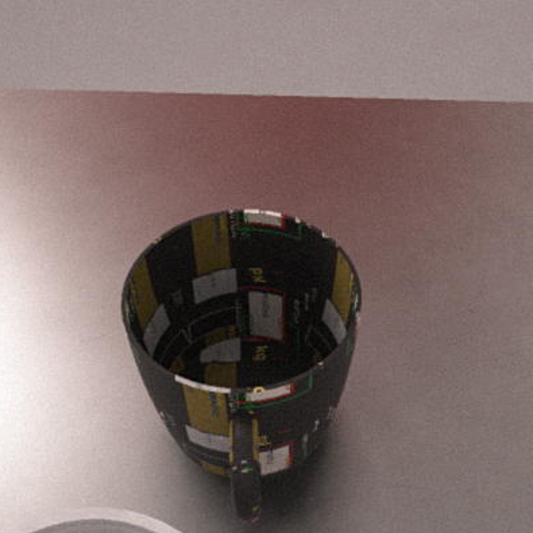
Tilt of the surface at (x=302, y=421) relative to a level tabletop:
86 degrees
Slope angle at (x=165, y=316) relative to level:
85 degrees
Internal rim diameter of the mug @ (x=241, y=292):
0.086 meters
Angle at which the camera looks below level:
47 degrees
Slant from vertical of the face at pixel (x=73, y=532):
10 degrees
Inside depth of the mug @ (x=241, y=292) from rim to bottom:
0.075 meters
